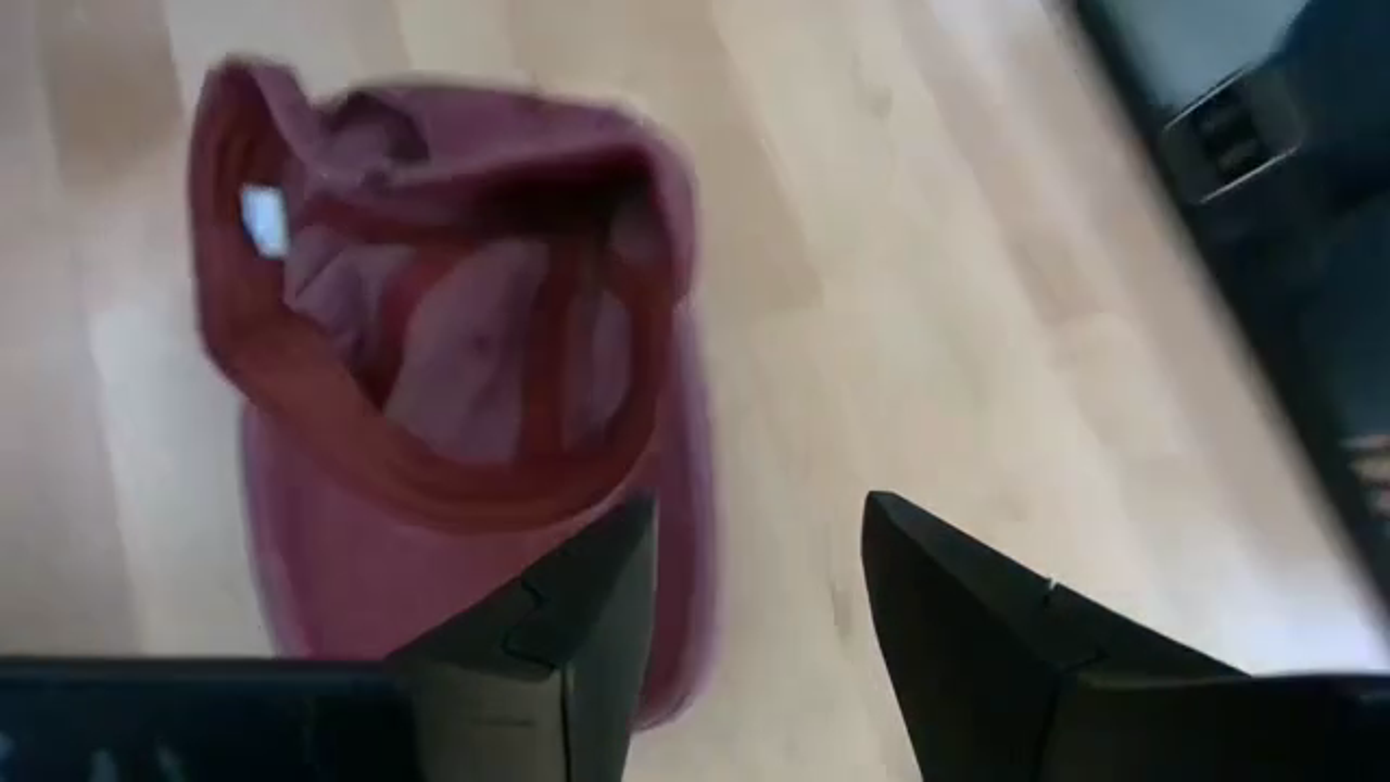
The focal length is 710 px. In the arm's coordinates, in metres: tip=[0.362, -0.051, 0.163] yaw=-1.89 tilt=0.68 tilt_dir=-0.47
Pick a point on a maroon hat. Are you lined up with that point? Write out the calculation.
Maroon hat: at (450, 348)
Spot straight below the gripper: (677, 585)
Offset right in the picture ≈ -0.089 m
Offset up in the picture ≈ 0.085 m
Picture right, in the arm's axes = (cos(yaw), sin(yaw)) = (cos(-1.89), sin(-1.89)) = (-0.314, -0.949)
Picture up, in the arm's axes = (-sin(yaw), cos(yaw)) = (0.949, -0.314)
Move = offset right * picture right + offset up * picture up = -0.089 * (-0.314, -0.949) + 0.085 * (0.949, -0.314) = (0.109, 0.058) m
New position = tip + move = (0.362, -0.051) + (0.109, 0.058) = (0.471, 0.007) m
Length of the move = sqrt(0.109^2 + 0.058^2) = 0.123 m
Lined up (within 0.02 m)? 0.123 >= 0.02, so no
